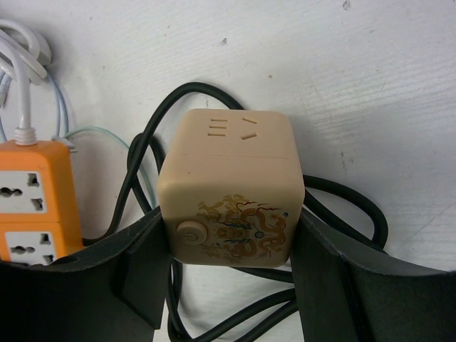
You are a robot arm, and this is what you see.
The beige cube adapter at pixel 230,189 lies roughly 5 centimetres from the fingertips.
